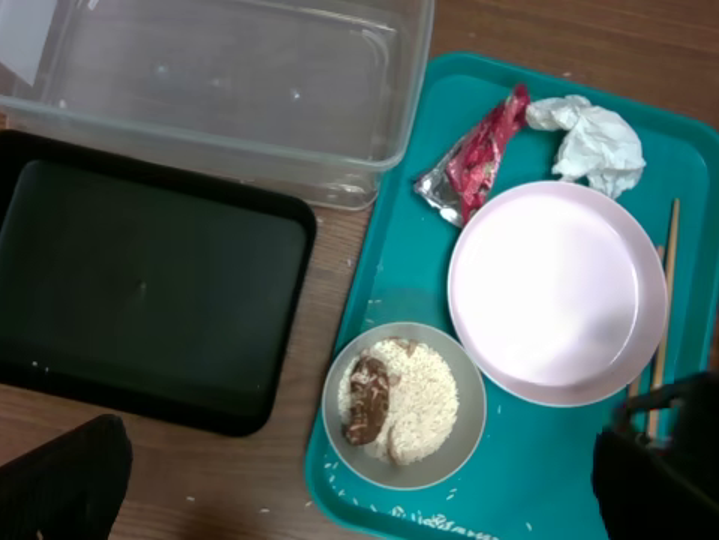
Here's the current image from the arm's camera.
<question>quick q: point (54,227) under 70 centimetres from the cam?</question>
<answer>Yes</answer>
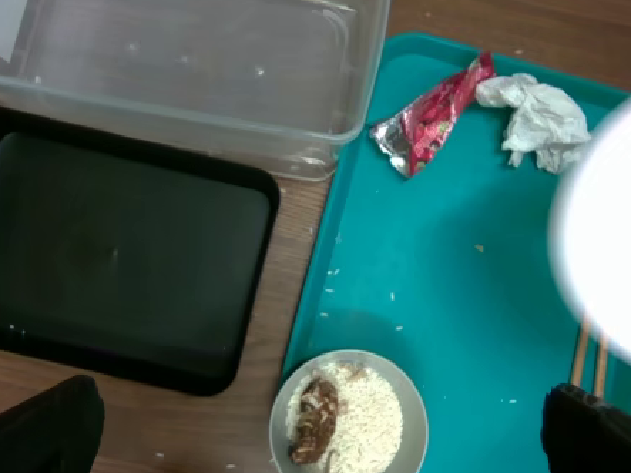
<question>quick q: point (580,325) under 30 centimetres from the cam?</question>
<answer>No</answer>
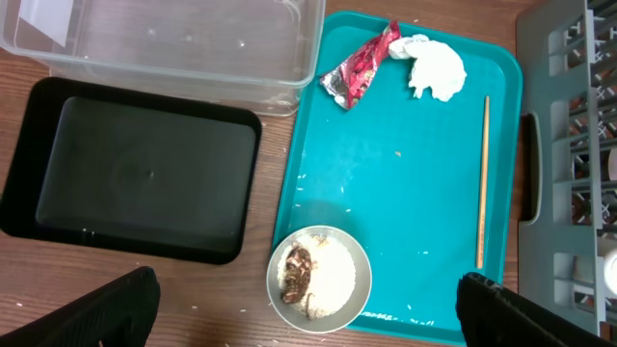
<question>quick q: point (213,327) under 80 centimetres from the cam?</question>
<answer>Yes</answer>
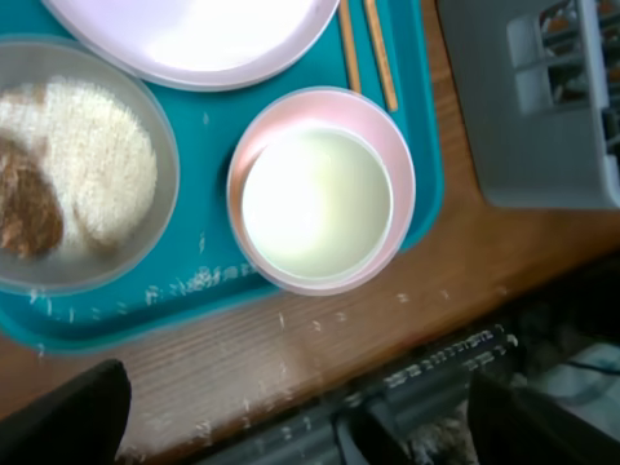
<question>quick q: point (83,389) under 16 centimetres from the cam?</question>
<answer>Yes</answer>
